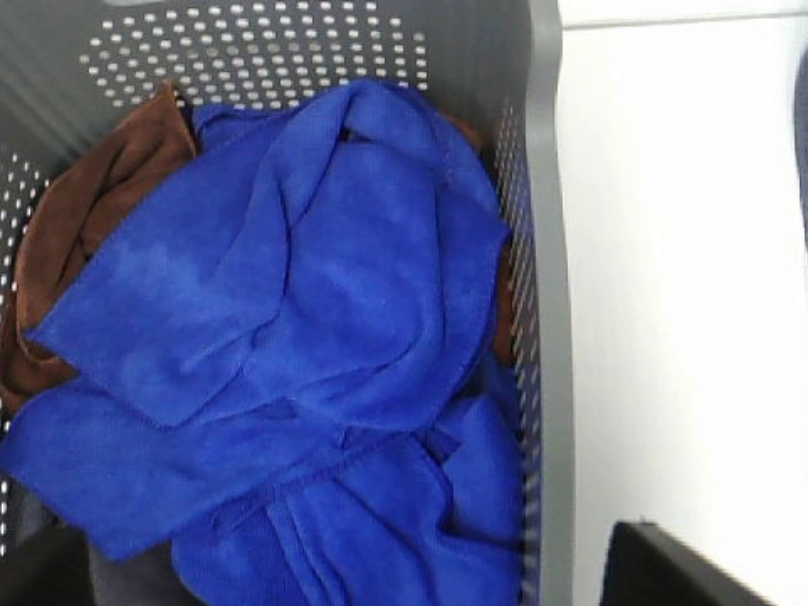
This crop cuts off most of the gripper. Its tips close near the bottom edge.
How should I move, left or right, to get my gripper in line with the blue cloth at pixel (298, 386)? left
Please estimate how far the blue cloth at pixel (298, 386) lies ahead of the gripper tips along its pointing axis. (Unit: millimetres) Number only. 259
